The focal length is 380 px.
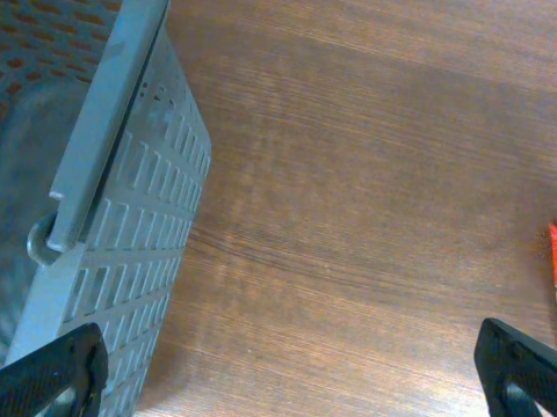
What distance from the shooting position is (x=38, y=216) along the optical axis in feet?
1.376

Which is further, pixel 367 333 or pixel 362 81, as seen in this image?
pixel 362 81

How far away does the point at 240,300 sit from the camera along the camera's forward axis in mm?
411

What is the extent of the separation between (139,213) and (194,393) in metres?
0.251

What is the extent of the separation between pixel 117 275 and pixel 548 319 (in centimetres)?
41.6

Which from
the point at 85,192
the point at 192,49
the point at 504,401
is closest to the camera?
the point at 504,401

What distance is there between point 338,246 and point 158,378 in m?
0.240

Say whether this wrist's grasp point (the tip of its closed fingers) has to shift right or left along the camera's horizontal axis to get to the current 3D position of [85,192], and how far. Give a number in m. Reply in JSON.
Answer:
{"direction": "left", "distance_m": 0.076}

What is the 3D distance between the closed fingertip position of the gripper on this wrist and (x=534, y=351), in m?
0.053

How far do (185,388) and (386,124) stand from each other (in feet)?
1.197

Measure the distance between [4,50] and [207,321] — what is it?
0.339 m

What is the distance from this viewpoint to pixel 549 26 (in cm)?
42.2

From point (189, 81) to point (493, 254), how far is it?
395 mm

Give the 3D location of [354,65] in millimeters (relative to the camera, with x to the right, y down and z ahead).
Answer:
(89, -167, 436)

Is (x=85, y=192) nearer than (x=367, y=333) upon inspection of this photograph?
Yes

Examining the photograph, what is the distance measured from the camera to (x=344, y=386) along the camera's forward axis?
39.0 centimetres

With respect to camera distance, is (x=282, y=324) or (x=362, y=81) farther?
(x=362, y=81)

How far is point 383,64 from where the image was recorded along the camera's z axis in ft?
1.422

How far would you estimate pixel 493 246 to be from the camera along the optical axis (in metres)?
0.396

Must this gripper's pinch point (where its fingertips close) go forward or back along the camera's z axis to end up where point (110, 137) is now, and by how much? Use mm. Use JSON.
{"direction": "forward", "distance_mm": 54}

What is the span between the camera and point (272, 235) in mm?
417

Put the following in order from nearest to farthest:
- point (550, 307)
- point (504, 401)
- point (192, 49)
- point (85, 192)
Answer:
point (504, 401) < point (85, 192) < point (550, 307) < point (192, 49)

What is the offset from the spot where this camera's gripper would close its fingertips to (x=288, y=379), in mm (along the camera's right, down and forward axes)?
(8, 147, 301)

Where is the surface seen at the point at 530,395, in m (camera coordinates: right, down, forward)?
(0.050, 0.037, 0.071)

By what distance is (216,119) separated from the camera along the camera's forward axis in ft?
1.445

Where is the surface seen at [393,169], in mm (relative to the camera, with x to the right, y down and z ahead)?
(129, -43, 416)

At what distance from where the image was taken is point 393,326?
0.394m
